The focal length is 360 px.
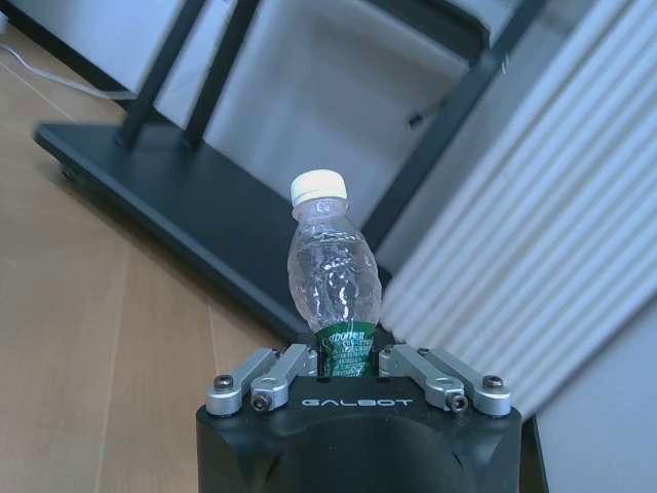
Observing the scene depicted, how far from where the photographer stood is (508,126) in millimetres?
587

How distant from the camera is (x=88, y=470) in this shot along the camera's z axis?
35.9cm

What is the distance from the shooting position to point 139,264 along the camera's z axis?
0.599m

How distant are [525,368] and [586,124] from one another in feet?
1.333

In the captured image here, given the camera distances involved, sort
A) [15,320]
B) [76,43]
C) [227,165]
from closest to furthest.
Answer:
1. [15,320]
2. [227,165]
3. [76,43]

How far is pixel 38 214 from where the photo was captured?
1.869ft

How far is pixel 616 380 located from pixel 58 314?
2.720ft

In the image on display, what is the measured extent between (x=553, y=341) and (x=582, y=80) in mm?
413

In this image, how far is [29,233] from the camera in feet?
1.743

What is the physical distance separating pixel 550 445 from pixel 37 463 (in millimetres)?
734

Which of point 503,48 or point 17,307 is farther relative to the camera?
point 503,48

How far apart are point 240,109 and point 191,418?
0.704m

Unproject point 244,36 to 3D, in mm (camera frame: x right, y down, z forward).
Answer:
(-166, -397, 724)

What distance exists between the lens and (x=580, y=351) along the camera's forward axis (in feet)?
1.871

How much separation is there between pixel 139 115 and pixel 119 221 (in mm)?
203

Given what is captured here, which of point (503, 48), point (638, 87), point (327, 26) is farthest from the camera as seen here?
point (327, 26)

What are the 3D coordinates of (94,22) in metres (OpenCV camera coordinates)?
(-0.677, -0.611, 1.035)

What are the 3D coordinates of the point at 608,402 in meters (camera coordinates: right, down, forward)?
(0.448, 0.272, 0.558)

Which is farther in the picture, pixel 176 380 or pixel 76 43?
pixel 76 43

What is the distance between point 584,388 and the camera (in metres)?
0.578

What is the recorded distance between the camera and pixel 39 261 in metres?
0.503

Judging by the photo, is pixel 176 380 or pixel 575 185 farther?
pixel 575 185

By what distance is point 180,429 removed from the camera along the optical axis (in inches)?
17.03
